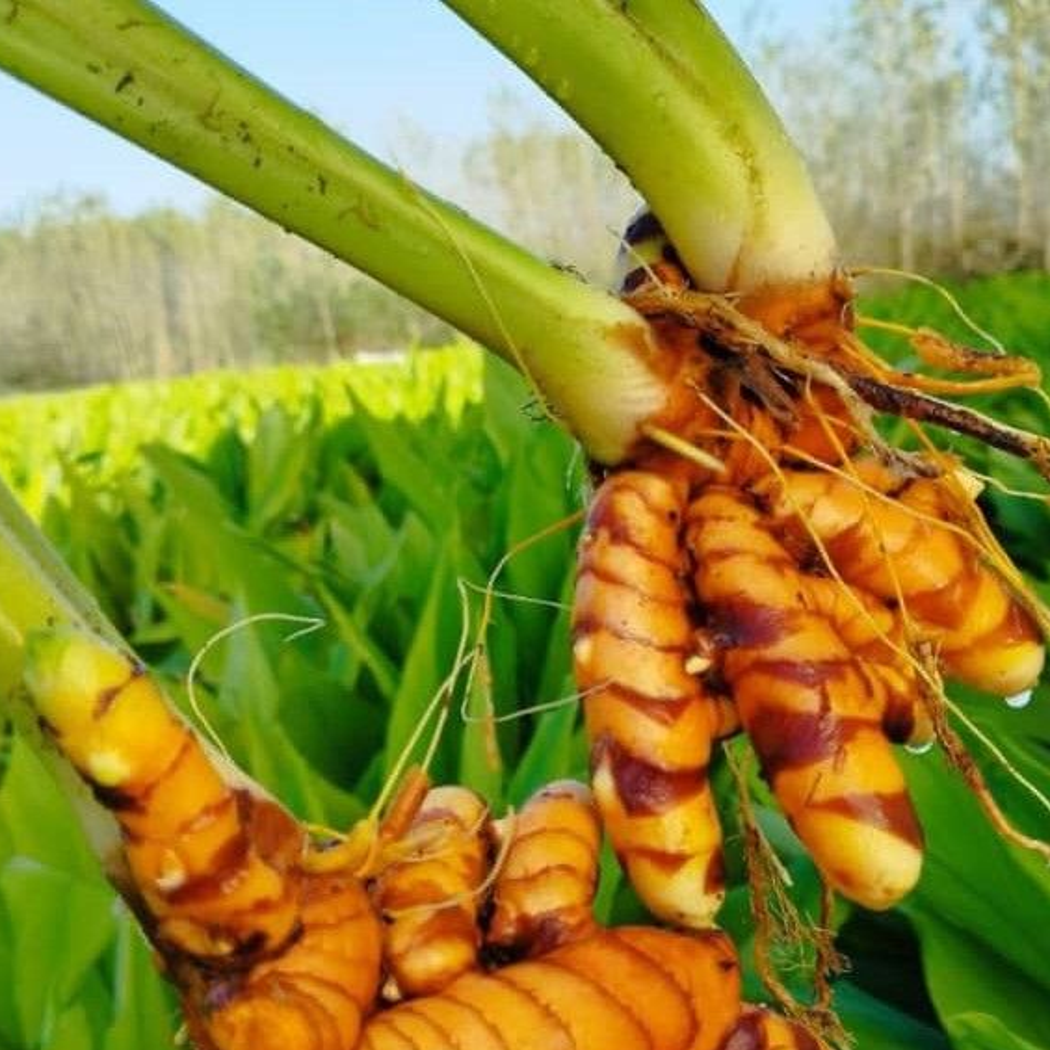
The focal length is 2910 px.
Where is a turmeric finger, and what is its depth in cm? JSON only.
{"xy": [645, 699], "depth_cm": 54.2}
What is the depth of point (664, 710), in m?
0.543
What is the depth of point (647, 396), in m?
0.559
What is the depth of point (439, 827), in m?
0.565
